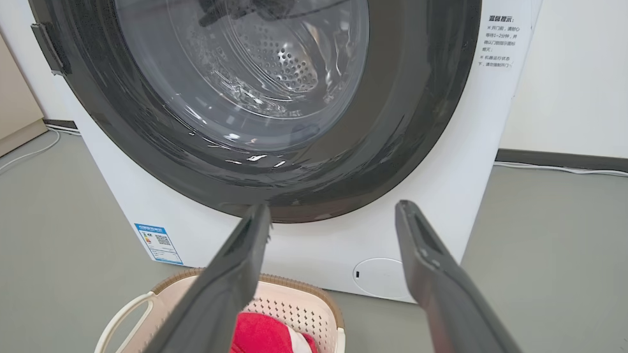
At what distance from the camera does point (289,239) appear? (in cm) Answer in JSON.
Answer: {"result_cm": 52.7}
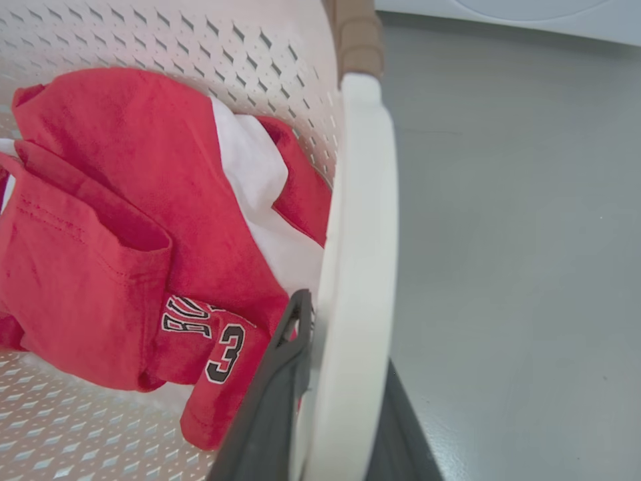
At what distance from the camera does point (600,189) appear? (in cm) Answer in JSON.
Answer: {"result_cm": 20.4}
